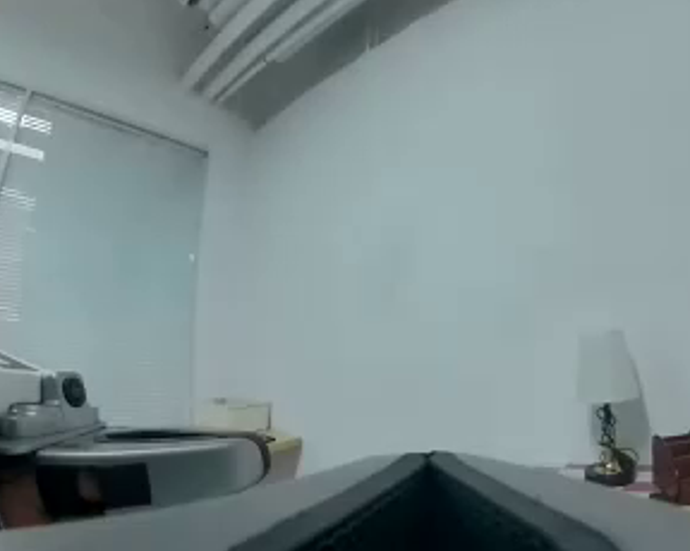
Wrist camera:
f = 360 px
Prompt: Give an estimate of the distance between the spot at (x=132, y=291) and the spot at (x=619, y=334). (Unit: mm)
Response: Approximately 2114 mm.

Prompt: What's the z-distance of the spot at (x=132, y=291) from the camera? (Unit: mm)
Response: Approximately 1856 mm.

Prompt: Does the spot at (x=463, y=329) lie beyond 1800 mm of the camera? Yes or no?
Response: No.

Prompt: farther from camera: the spot at (x=331, y=168) than the spot at (x=489, y=247)? Yes or no?
Response: Yes.

